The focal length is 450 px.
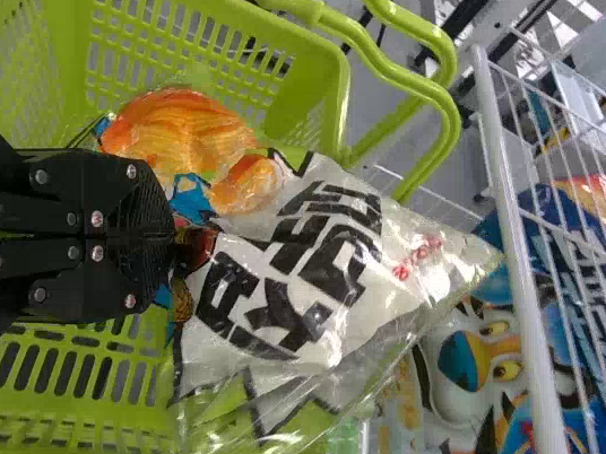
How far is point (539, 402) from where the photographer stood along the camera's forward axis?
188mm

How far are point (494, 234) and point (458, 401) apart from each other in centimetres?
16.1

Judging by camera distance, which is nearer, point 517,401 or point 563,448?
point 563,448

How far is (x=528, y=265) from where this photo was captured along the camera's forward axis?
0.230 metres

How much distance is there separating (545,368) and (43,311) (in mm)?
199

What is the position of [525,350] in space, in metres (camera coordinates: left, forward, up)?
(-0.106, 0.205, -0.059)

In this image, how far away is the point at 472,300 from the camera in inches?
16.12

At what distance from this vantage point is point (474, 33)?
14.26 inches

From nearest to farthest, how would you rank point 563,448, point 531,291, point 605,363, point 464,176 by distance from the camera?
1. point 563,448
2. point 531,291
3. point 605,363
4. point 464,176

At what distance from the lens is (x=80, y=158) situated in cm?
12.4

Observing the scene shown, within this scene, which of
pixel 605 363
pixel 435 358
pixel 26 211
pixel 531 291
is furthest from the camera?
pixel 435 358

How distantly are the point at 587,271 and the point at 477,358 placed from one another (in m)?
0.117

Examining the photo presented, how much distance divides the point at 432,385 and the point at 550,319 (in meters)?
0.121

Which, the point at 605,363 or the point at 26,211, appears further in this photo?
the point at 605,363

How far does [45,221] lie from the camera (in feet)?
0.367

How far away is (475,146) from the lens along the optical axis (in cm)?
219.5

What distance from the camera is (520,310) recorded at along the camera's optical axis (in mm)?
217

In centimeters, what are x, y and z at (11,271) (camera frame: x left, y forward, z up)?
(6.5, 10.2, -1.0)

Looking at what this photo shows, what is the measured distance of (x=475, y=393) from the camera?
374 mm

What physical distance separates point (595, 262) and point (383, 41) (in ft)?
7.382

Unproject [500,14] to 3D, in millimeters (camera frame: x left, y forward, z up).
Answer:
(-155, 343, 168)

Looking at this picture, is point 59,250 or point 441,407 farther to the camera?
point 441,407
